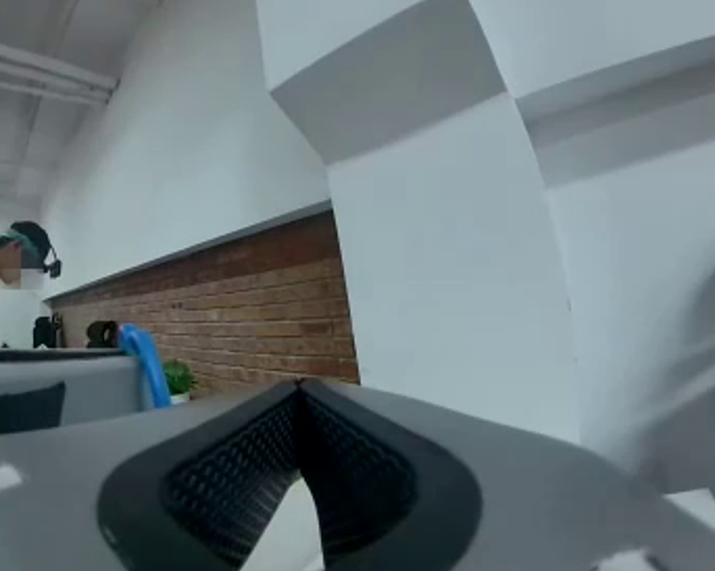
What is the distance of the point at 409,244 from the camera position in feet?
1.966

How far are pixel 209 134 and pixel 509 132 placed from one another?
0.993 metres

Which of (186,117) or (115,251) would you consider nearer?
(186,117)

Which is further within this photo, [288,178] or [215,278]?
[215,278]

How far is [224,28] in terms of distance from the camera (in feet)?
2.990

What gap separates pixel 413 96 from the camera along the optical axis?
1.673ft

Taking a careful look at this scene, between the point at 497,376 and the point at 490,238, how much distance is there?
0.775ft

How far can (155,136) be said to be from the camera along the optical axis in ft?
3.951

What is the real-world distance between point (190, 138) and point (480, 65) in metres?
1.085

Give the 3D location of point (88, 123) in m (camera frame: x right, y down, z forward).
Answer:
(-2.351, -1.353, 1.909)

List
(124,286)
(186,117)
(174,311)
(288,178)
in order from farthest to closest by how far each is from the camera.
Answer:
(124,286)
(174,311)
(186,117)
(288,178)

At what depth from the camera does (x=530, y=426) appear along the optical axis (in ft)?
1.693

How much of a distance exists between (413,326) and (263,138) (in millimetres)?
684

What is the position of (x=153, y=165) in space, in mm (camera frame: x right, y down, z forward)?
(-968, -549, 1222)

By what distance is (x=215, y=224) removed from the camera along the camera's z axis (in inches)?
38.79

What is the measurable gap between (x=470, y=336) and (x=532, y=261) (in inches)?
6.52

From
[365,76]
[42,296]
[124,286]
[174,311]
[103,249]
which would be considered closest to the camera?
[365,76]

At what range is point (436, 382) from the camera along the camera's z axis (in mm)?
598

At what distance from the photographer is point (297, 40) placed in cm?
49.0

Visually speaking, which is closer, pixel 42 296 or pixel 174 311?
pixel 174 311

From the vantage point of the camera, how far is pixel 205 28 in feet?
3.191

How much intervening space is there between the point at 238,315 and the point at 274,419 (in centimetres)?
116.5

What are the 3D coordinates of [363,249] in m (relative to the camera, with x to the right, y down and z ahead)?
(0.014, -0.075, 0.651)
